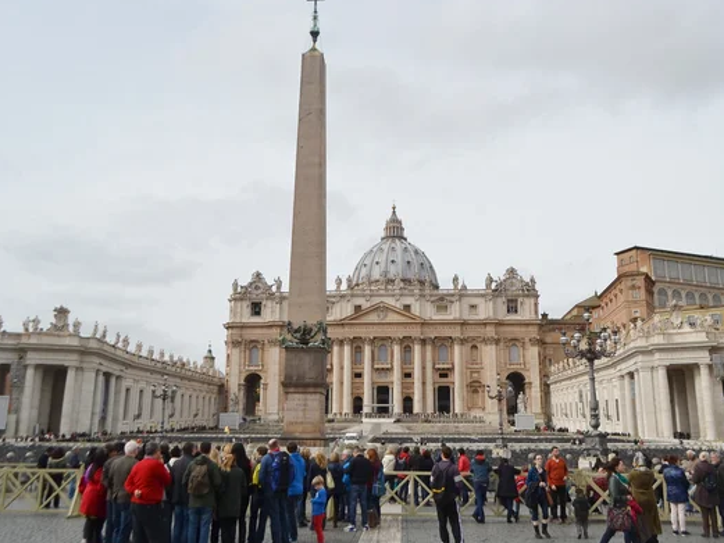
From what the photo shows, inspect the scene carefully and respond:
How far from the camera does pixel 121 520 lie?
28.7ft

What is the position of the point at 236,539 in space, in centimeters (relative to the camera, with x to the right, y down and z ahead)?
(-202, 435, 1024)

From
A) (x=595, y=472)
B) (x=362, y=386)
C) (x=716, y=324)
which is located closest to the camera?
(x=595, y=472)

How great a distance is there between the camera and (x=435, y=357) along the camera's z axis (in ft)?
253

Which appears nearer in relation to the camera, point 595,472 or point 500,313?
point 595,472

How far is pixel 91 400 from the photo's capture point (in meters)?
40.9

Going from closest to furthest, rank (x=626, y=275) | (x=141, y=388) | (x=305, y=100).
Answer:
1. (x=305, y=100)
2. (x=141, y=388)
3. (x=626, y=275)

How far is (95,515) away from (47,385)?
3853 cm

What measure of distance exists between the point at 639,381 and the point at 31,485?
34.5m

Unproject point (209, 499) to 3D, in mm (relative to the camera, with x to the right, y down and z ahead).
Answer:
(-1896, 2832, 7864)

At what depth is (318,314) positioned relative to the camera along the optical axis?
16.1 meters

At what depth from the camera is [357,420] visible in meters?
61.9

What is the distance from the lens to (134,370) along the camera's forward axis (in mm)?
49218

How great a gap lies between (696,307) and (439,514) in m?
52.9

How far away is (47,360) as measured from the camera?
40.0 meters

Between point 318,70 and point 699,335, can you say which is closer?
point 318,70

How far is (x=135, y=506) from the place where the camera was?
24.8ft

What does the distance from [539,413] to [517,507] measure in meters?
63.6

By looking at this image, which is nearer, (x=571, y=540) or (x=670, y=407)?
(x=571, y=540)

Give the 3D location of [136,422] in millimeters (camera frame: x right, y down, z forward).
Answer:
(-17704, 11932, 50006)

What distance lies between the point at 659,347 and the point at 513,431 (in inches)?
767

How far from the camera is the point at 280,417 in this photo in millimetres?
72583

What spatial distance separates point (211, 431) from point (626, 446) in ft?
116
